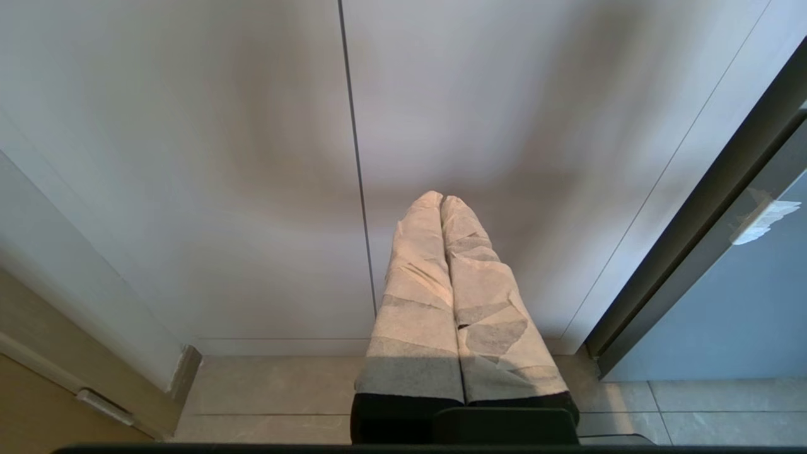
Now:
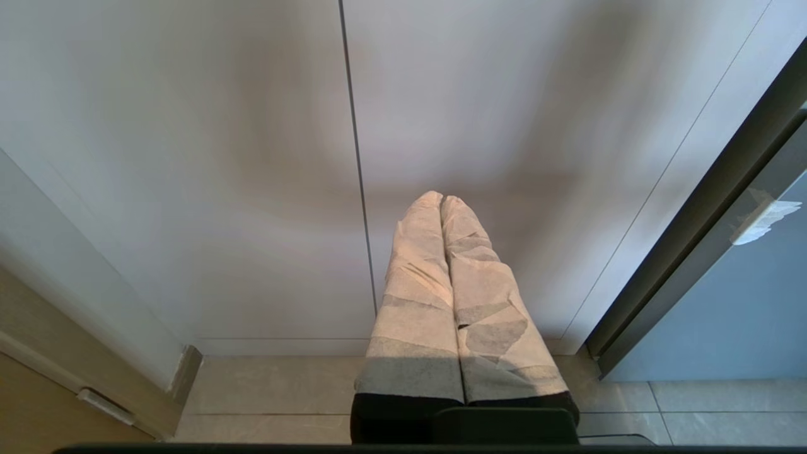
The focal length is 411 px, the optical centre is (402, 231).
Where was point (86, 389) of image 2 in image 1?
[84, 390]
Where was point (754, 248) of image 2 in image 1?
[754, 248]
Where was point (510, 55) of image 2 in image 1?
[509, 55]
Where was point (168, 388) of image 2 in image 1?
[167, 389]
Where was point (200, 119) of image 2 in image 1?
[198, 119]
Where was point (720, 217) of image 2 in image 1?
[719, 217]
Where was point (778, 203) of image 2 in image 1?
[777, 203]
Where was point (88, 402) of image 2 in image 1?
[87, 403]
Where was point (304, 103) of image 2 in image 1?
[303, 103]
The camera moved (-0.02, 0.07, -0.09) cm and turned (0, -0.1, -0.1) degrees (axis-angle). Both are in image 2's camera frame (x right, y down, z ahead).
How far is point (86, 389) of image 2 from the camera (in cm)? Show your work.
Match in image 1: (84, 390)
Lens distortion: small
Without the rotation = (84, 390) rotated by (0, 0.1, 0.1) degrees = (85, 389)
Parallax in x = 85 - 86 = -1 px, too small to triangulate
Depth ~ 66.6 cm
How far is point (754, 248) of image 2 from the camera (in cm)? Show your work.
Match in image 1: (754, 248)
Lens distortion: small
Without the rotation = (754, 248) rotated by (0, 0.1, 0.1) degrees = (755, 249)
Parallax in x = 755 - 754 = 1 px, too small to triangulate
Depth ~ 61.9 cm
